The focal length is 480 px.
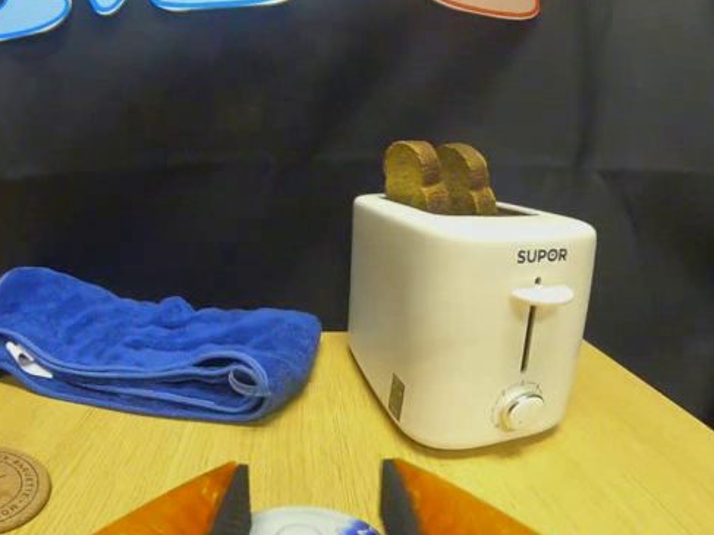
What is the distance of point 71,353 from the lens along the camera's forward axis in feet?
1.096

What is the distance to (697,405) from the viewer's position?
443 mm

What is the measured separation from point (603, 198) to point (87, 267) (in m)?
0.589

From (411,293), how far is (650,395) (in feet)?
0.845

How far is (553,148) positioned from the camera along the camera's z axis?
1.613ft

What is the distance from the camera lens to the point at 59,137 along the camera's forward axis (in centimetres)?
38.3

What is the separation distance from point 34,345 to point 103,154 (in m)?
0.219

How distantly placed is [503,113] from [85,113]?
43.8 centimetres

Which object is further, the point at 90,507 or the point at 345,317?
the point at 345,317

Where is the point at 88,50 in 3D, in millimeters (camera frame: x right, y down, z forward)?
(-262, -249, 363)

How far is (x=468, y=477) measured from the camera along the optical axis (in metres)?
0.252

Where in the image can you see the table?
(689, 502)

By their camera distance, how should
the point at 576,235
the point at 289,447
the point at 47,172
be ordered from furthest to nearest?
the point at 47,172, the point at 289,447, the point at 576,235

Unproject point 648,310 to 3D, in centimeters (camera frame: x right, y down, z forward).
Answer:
(35.7, 5.8, 48.9)

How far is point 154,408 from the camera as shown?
302mm

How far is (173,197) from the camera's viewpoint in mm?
428

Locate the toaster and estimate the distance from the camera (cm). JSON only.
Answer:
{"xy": [471, 321], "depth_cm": 25.1}

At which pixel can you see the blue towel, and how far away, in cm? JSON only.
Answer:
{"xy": [148, 359], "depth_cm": 33.2}

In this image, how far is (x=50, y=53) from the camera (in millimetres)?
354
